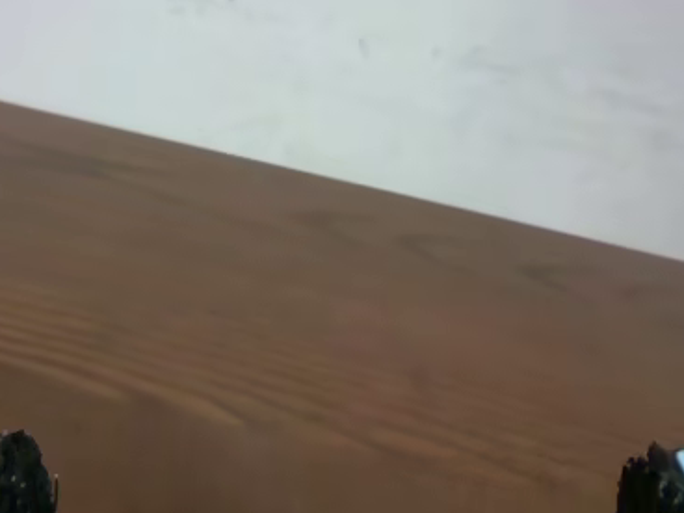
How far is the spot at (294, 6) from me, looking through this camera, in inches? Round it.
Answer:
21
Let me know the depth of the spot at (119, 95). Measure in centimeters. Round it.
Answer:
58
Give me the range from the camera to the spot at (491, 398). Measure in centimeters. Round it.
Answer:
37
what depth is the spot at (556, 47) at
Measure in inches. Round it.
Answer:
21
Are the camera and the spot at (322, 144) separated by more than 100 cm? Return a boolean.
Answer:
false
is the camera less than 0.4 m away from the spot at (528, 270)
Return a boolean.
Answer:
false
